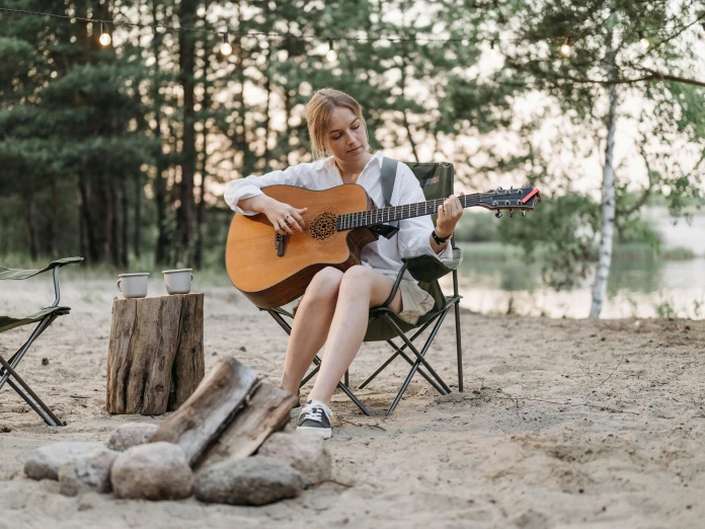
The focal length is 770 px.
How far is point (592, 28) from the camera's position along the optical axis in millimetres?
5203

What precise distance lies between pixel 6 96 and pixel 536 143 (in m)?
8.21

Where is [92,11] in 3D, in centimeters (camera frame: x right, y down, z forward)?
(-400, -389, 1186)

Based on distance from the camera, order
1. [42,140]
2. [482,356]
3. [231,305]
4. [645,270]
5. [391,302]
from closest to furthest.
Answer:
[391,302], [482,356], [231,305], [42,140], [645,270]

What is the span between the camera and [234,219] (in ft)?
10.7

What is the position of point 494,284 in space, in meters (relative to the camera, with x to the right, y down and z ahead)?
(2.52, 0.35, 13.72)

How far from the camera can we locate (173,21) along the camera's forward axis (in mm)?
13308

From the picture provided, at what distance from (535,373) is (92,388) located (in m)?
2.10

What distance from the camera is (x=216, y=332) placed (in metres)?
5.62

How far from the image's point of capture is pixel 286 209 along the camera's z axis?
297 cm

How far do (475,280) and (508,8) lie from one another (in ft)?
26.8

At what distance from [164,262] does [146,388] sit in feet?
33.1

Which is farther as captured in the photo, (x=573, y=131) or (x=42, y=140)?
(x=42, y=140)

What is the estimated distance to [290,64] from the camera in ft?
41.3

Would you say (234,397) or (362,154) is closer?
(234,397)

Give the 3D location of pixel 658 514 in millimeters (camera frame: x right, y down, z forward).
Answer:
(696, 567, 1765)

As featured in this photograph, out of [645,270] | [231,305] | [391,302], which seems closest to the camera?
[391,302]

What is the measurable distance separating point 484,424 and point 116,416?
1.40 metres

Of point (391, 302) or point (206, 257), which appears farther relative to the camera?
point (206, 257)

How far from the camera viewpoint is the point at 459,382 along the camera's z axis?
10.9 ft

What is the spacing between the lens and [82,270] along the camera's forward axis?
10.8 m

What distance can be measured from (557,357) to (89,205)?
33.5ft

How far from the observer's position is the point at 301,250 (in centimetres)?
295
